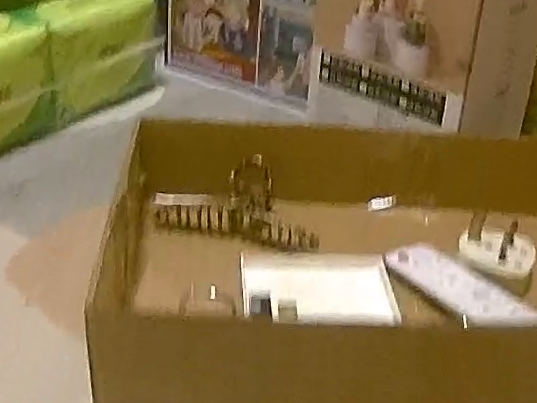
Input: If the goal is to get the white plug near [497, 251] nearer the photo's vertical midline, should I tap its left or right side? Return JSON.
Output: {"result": "right"}
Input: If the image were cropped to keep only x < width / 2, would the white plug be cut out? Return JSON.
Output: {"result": "yes"}
